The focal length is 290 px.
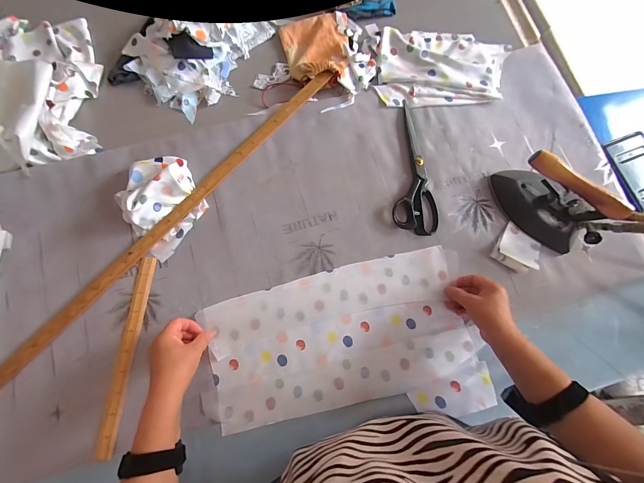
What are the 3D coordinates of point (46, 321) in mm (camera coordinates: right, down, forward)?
(-499, 145, 519)

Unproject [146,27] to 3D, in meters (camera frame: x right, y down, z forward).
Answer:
(-0.400, -0.488, 0.654)

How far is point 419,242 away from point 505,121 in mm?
347

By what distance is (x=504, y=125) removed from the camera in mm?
627

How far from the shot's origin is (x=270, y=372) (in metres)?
0.508

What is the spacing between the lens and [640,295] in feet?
1.863

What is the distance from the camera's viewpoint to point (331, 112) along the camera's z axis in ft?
2.038

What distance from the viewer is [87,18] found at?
687 mm

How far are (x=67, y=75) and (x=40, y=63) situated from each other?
4.2 cm

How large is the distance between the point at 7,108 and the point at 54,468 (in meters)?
0.686

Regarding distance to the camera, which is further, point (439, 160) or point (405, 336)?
point (439, 160)

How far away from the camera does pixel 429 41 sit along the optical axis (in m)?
0.689

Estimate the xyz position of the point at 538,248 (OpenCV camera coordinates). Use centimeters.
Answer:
(43.1, 1.3, 56.9)

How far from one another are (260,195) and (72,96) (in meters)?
0.464

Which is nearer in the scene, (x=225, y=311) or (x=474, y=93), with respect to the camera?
(x=225, y=311)

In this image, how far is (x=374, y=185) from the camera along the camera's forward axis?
0.588 m

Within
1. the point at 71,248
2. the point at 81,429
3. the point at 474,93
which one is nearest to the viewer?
the point at 81,429

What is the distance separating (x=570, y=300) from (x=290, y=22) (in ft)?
2.808

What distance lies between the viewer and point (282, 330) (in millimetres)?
521

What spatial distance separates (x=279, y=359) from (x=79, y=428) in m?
0.358

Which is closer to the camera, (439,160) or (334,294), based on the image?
(334,294)

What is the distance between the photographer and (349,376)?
0.506 meters

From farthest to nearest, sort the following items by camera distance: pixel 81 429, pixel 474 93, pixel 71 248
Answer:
pixel 474 93 > pixel 71 248 > pixel 81 429
